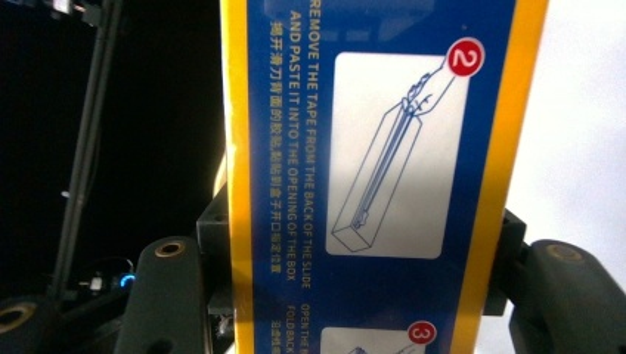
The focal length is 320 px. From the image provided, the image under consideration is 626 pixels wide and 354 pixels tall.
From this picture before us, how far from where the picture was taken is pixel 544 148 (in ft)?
0.811

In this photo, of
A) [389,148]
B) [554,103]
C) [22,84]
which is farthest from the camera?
[22,84]

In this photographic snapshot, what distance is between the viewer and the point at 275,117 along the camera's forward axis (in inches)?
2.49

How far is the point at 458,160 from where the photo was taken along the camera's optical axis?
64 mm

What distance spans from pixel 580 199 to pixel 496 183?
0.712ft

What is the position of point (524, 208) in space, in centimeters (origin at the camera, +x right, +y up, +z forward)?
(16.7, -2.5, 25.1)

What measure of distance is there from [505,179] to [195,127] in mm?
1115

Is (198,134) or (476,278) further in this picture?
(198,134)

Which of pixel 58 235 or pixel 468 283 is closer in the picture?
pixel 468 283

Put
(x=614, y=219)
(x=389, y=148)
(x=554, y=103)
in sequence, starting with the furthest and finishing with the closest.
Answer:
1. (x=554, y=103)
2. (x=614, y=219)
3. (x=389, y=148)

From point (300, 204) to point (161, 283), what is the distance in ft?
0.101

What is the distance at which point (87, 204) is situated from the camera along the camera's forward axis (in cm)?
101.8

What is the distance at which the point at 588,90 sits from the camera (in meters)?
0.230

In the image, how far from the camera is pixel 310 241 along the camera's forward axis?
0.070 meters

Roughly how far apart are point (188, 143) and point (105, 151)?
24.3 centimetres

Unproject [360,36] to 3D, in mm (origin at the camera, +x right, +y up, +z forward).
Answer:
(9, 26, 58)

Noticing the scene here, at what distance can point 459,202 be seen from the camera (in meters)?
0.067

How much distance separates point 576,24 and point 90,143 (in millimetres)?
1107

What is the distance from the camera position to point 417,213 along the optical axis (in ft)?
0.222

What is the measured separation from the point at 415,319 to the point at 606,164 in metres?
0.226

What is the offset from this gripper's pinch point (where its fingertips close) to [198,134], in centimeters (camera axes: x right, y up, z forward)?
(-39.7, 14.9, 98.0)

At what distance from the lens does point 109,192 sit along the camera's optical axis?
40.78 inches

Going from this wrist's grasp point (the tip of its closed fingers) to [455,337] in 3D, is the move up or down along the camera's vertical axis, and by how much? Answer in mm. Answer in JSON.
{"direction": "down", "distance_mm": 32}

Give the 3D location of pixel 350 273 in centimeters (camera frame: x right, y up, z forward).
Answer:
(0.9, -2.2, 7.2)

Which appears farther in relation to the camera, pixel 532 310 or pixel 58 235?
pixel 58 235

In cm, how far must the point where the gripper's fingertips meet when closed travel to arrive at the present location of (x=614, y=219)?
21.0

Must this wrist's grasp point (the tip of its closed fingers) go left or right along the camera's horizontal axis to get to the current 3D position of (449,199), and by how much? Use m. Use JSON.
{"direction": "right", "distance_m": 0.020}
